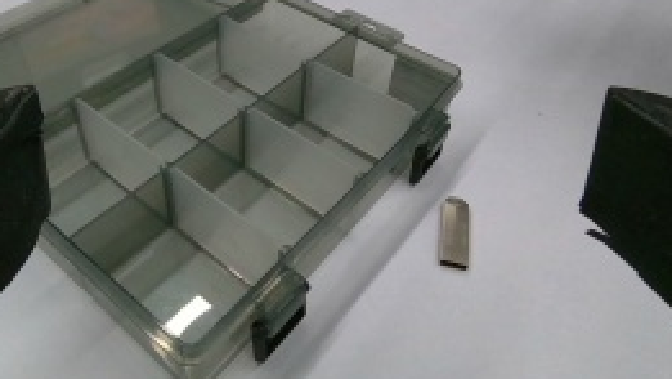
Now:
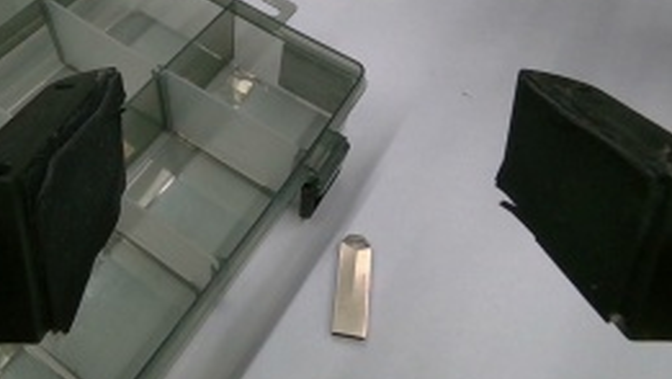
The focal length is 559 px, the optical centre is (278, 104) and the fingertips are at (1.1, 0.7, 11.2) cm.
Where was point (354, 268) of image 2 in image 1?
[455, 218]
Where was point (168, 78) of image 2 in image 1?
[313, 67]
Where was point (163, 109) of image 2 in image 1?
[302, 99]
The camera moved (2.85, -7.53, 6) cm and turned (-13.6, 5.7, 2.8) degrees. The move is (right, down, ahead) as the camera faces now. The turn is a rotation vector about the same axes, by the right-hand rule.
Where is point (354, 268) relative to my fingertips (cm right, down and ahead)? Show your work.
In image 1: (455, 218)
Lens distortion: small
Without the rotation = (455, 218) rotated by (13.6, -5.7, -2.8) degrees = (395, 75)
Shift in y = 75 - 268 = -193 px
Pixels from centre = 75 - 104 = -29 px
Depth = (focal length · move down - pixels from centre · move ahead) / shift = (559 · (-7.53) - (-29) · 6) / (-193) = (-4209.27 - (-174)) / (-193) = -4035.27 / (-193) = 20.9 cm
Right of the camera = (x - centre x) · depth / focal length = (354 - 278) · 20.9 / 559 = 2.8 cm
Down from the camera = (y - centre y) · depth / focal length = (268 - 104) · 20.9 / 559 = 6.1 cm
Offset = (right, down, depth) - fingertips = (2.8, 6.1, 20.9) - (1.1, 0.7, 11.2) = (1.7, 5.4, 9.7) cm
Is that point where the fingertips would close? no
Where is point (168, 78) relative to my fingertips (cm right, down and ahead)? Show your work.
In image 1: (313, 67)
Lens distortion: small
Without the rotation = (313, 67) rotated by (13.6, -5.7, -2.8) degrees = (252, -71)
Shift in y = -71 - 78 = -149 px
Pixels from centre = -71 - 104 = -175 px
Depth = (focal length · move down - pixels from centre · move ahead) / shift = (559 · (-7.53) - (-175) · 6) / (-149) = (-4209.27 - (-1050)) / (-149) = -3159.27 / (-149) = 21.2 cm
Right of the camera = (x - centre x) · depth / focal length = (168 - 278) · 21.2 / 559 = -4.2 cm
Down from the camera = (y - centre y) · depth / focal length = (78 - 104) · 21.2 / 559 = -1.0 cm
Offset = (right, down, depth) - fingertips = (-4.2, -1.0, 21.2) - (1.1, 0.7, 11.2) = (-5.3, -1.7, 10.0) cm
Is that point where the fingertips would close? no
